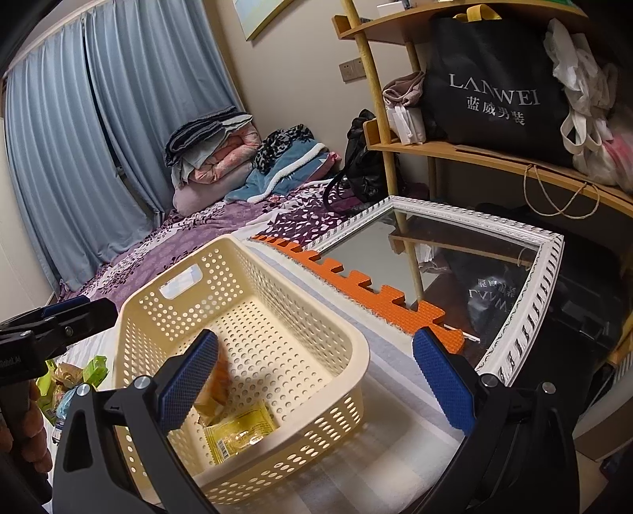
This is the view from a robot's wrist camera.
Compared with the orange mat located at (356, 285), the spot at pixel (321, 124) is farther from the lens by 30.0 inches.
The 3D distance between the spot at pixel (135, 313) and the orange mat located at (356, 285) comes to 12.4 inches.
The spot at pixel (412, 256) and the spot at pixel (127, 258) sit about 57.9 inches from each other.
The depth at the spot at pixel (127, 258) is 44.0 inches.
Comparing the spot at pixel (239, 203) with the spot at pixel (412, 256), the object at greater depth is the spot at pixel (239, 203).
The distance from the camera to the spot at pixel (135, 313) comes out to 10.4 inches.
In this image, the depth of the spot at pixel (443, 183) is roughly 28.9 inches.
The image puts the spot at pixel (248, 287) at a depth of 14.1 inches.
